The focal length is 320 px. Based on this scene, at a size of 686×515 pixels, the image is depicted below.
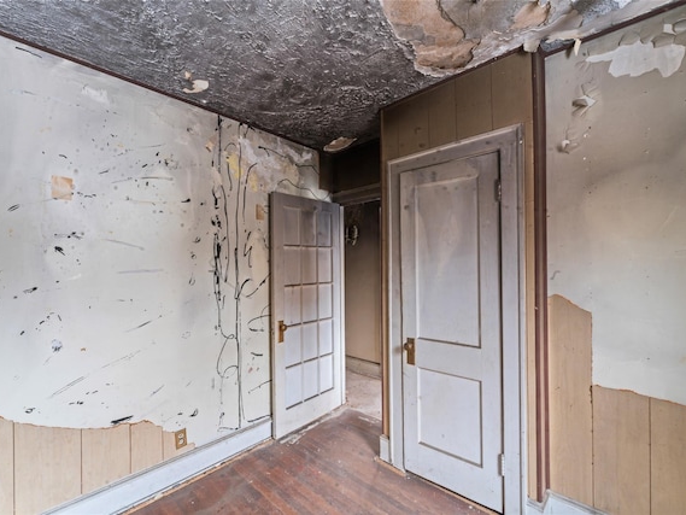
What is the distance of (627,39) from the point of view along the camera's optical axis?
1537 mm

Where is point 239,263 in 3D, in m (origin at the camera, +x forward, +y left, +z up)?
(2.42, 0.79, -0.05)

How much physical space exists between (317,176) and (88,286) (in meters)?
2.01

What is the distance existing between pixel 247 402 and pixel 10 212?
6.07ft

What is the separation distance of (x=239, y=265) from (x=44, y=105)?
138 cm

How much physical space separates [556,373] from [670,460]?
1.62 feet

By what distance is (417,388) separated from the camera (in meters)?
2.12

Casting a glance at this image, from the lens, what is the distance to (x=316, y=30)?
59.2 inches

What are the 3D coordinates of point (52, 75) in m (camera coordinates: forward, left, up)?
(1.60, 1.49, 0.93)

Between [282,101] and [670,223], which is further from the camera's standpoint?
[282,101]

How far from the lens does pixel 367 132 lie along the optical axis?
2.72m

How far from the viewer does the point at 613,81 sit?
158 centimetres

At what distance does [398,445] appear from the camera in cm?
220

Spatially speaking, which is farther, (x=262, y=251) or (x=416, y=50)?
(x=262, y=251)

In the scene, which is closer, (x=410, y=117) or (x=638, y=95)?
(x=638, y=95)

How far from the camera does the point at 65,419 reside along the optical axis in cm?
162

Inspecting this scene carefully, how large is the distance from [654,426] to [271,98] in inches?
104

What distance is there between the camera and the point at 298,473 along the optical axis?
7.07ft

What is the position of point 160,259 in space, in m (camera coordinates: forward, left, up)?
(1.99, 1.14, -0.02)

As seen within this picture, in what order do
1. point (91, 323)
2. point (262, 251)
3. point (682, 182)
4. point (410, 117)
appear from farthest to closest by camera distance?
1. point (262, 251)
2. point (410, 117)
3. point (91, 323)
4. point (682, 182)

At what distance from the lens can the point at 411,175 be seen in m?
2.14

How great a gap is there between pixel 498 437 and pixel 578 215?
124 cm

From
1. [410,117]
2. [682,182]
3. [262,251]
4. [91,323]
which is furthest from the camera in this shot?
[262,251]
